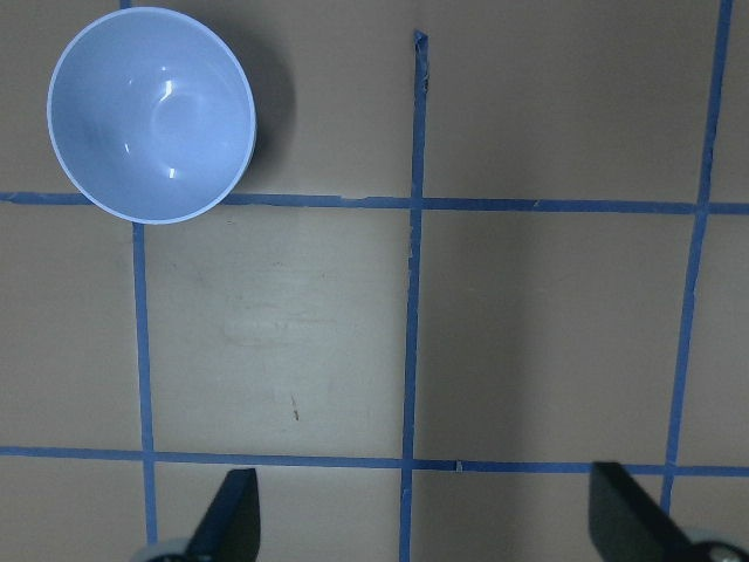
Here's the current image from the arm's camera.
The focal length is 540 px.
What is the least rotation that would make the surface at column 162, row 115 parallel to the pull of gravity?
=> about 82°
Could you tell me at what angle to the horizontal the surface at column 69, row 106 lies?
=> about 68°
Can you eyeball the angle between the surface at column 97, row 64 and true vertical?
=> about 26°
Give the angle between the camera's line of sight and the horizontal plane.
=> about 81°
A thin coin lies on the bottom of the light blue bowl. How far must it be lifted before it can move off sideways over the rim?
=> about 6.1 cm
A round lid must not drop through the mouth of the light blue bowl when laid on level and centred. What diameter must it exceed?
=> about 14.1 cm
